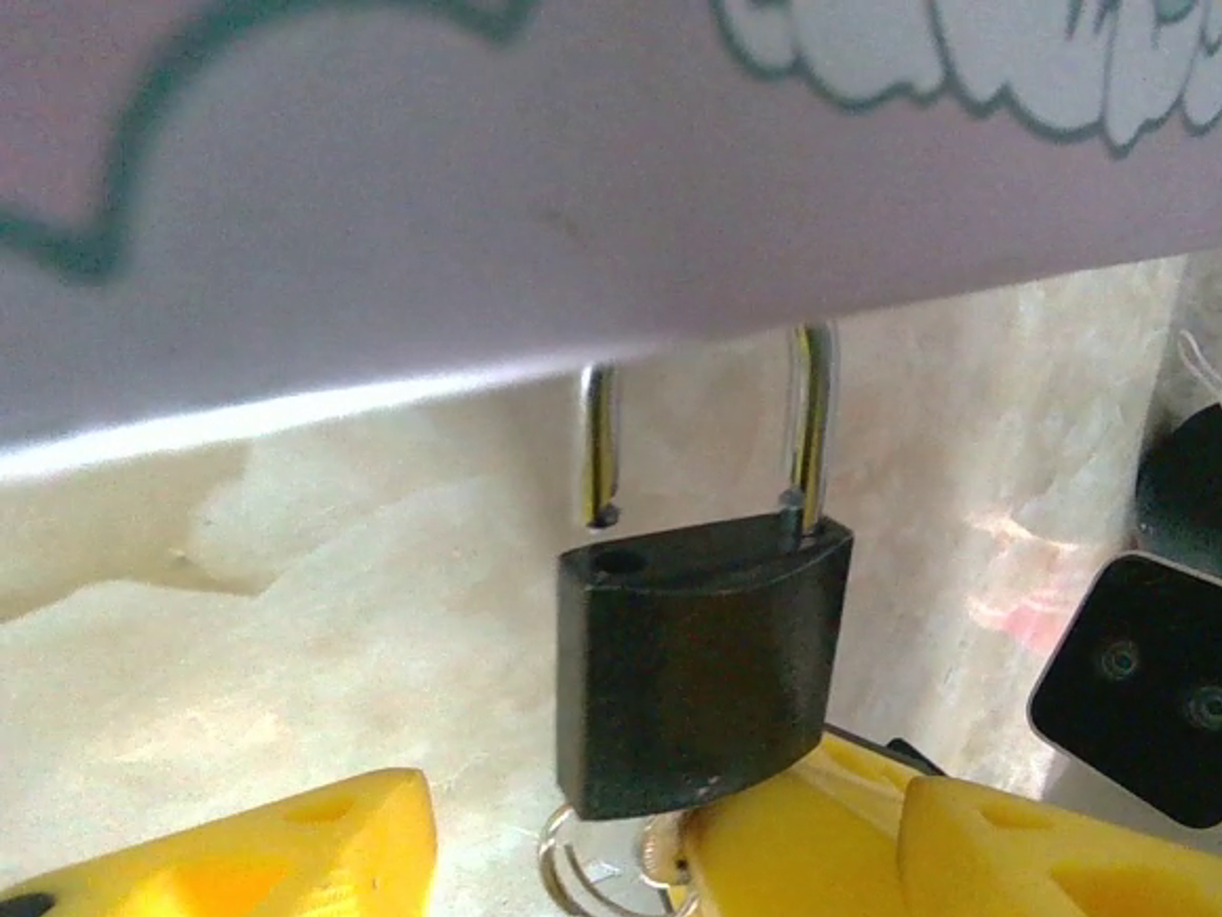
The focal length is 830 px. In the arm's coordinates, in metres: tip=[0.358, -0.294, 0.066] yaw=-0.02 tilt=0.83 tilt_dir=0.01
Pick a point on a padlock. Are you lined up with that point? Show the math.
Padlock: at (696, 631)
Going straight down, the gripper lands at: (425, 648)
Gap right in the image ≈ 0.000 m
Gap up in the image ≈ 0.026 m
Image right, in the arm's axes = (cos(yaw), sin(yaw)) = (cos(-0.02), sin(-0.02)) = (1.000, -0.020)
Image up, in the arm's axes = (-sin(yaw), cos(yaw)) = (0.020, 1.000)
Move = gap right · image right + gap up · image up = 0.000 · (1.000, -0.020) + 0.026 · (0.020, 1.000) = (0.001, 0.026) m
Target = tip + move = (0.358, -0.294) + (0.001, 0.026) = (0.359, -0.268) m
Distance to move = √(0.001² + 0.026²) = 0.026 m
Lined up (within 0.02 m)? 0.026 ≥ 0.02, so no
